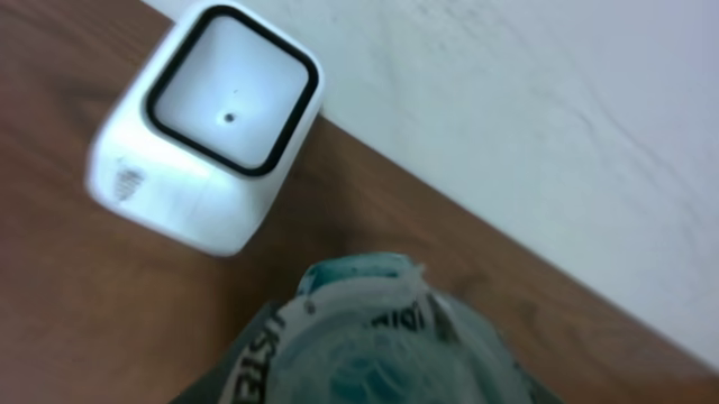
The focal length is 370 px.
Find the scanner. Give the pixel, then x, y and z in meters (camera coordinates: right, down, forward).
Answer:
(208, 124), at (-0.075, -0.039, 0.185)

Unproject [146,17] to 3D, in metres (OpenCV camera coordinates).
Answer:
(-0.160, -0.140, 0.276)

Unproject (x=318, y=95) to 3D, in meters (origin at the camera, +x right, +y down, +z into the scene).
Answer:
(-0.022, -0.061, 0.214)

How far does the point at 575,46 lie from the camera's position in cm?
23.0

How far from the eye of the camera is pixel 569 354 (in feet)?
1.23

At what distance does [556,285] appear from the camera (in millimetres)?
414

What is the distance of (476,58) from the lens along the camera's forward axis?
251 millimetres

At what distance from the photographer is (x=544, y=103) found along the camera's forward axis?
0.27 metres

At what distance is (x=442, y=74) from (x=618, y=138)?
14.5 centimetres

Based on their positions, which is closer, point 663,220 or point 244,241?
point 244,241

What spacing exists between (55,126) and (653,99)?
1.256 feet

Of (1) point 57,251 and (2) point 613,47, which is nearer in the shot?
(1) point 57,251

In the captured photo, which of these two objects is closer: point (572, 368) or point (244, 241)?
point (244, 241)

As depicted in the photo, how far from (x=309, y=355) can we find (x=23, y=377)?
17.7 centimetres

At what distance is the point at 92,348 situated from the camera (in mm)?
181

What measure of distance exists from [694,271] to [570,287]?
4.73 inches

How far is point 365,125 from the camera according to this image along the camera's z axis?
0.32 m

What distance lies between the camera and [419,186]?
359 mm
